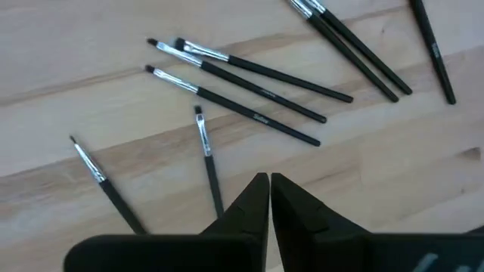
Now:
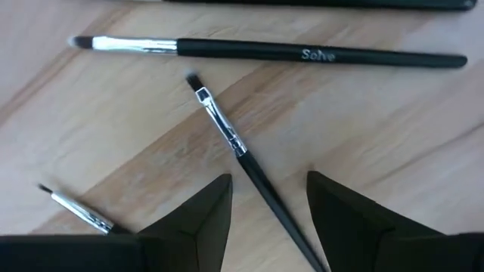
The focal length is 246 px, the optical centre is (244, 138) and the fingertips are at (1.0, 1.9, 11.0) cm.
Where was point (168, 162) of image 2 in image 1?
[161, 148]
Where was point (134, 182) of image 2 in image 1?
[134, 153]
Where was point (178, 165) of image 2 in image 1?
[167, 152]
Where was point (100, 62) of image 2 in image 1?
[152, 81]
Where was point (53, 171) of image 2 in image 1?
[80, 131]
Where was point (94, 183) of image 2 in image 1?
[106, 146]
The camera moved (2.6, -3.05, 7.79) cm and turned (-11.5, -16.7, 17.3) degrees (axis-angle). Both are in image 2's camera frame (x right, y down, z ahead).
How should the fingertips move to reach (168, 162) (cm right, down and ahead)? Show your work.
Match in image 1: (161, 148)
Lens distortion: small
Corrected for the turn = (161, 148) rotated by (11.5, 16.7, -17.3) degrees = (234, 112)
Shift in x = 234 - 168 = 66 px
Pixels from centre = 234 - 244 = -10 px
Depth = (focal length * move right - pixels from centre * move ahead) / shift = (246 * 2.6 - (-10) * 7.79) / 66 = (639.6 - (-77.9)) / 66 = 717.5 / 66 = 10.9 cm
Right of the camera = (x - centre x) * depth / focal length = (168 - 244) * 10.9 / 246 = -3.4 cm
Down from the camera = (y - centre y) * depth / focal length = (162 - 138) * 10.9 / 246 = 1.1 cm
From the fingertips = (right, down, depth) - fingertips = (-3.4, 1.1, 10.9) - (1.0, 1.9, 11.0) = (-4.4, -0.8, -0.1) cm
If I closed now, would that point be between the fingertips? maybe
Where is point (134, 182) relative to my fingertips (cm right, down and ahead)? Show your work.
Match in image 1: (134, 153)
Lens distortion: small
Corrected for the turn = (134, 153) rotated by (11.5, 16.7, -17.3) degrees = (213, 124)
Shift in x = 213 - 134 = 79 px
Pixels from centre = 213 - 244 = -31 px
Depth = (focal length * move right - pixels from centre * move ahead) / shift = (246 * 2.6 - (-31) * 7.79) / 79 = (639.6 - (-241.49)) / 79 = 881.09 / 79 = 11.2 cm
Right of the camera = (x - centre x) * depth / focal length = (134 - 244) * 11.2 / 246 = -5.0 cm
Down from the camera = (y - centre y) * depth / focal length = (182 - 138) * 11.2 / 246 = 2.0 cm
From the fingertips = (right, down, depth) - fingertips = (-5.0, 2.0, 11.2) - (1.0, 1.9, 11.0) = (-6.0, 0.1, 0.2) cm
If I closed now, would that point be between the fingertips? no
